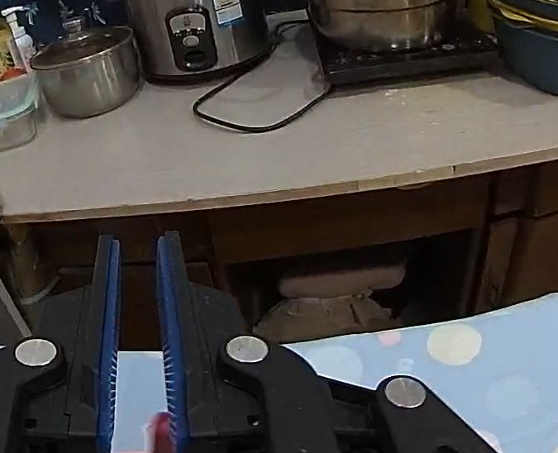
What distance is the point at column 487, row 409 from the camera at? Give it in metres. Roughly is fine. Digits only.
0.36

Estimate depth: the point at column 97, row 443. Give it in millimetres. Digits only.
66

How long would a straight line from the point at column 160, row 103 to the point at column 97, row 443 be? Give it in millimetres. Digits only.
785

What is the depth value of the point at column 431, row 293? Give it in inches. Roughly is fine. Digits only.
43

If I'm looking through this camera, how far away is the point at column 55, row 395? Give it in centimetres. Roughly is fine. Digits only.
7

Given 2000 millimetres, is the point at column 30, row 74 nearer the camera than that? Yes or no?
yes

